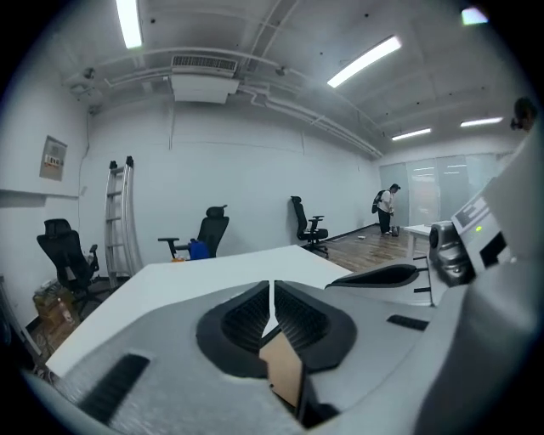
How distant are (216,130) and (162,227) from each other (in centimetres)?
193.4

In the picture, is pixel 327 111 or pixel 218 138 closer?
pixel 218 138

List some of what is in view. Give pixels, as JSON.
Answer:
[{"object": "brown backing board", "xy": [284, 370]}]

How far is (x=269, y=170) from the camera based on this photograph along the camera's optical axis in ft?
8.133

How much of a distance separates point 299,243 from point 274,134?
247.7 cm

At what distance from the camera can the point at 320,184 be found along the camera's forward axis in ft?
9.998

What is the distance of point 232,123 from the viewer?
2102mm

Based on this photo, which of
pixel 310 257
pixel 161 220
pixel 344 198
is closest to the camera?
pixel 310 257

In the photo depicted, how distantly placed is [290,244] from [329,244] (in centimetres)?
105.0

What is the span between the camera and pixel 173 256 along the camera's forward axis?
1.316 meters

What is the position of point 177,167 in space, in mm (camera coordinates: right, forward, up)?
(-1567, 1756, 819)

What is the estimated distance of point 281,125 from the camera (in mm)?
2544

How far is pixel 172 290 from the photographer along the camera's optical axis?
0.328m

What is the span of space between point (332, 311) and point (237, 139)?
8.841ft

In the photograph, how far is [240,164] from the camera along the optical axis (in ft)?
7.316

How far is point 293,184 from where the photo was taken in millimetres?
2726

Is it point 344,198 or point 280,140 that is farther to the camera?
point 344,198

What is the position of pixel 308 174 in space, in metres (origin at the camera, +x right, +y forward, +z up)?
(0.870, 2.891, 1.015)
